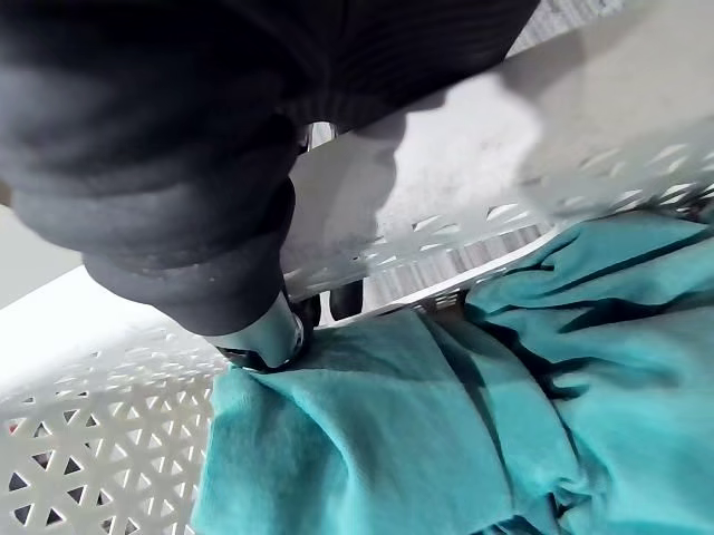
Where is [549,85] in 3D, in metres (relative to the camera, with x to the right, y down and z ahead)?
(0.040, -0.038, 0.066)

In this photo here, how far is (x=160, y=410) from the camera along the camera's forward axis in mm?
219

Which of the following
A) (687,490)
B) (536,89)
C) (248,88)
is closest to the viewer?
(248,88)

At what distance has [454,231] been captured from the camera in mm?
94

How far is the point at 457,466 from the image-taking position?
0.349 feet

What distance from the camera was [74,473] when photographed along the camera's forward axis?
0.177 m

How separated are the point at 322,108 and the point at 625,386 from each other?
117 millimetres

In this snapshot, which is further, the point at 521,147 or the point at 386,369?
the point at 386,369

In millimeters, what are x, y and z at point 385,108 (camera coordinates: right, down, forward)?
(9, -37, 73)

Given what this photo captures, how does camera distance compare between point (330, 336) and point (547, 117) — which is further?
point (330, 336)

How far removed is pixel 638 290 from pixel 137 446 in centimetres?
25.9

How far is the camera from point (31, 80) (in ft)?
0.108

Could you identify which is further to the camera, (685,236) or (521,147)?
(685,236)

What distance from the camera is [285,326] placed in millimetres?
90

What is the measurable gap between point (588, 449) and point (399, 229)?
0.098 m

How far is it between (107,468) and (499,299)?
224 mm

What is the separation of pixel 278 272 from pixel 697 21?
0.094 m

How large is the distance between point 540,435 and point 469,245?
0.068 m

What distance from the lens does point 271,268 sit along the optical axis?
0.069 meters

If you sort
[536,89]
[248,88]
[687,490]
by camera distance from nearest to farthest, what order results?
[248,88] < [536,89] < [687,490]

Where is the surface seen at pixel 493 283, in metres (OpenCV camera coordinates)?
(0.062, 0.001, 0.142)

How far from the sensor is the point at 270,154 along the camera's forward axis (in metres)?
0.053

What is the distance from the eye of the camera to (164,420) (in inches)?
8.59
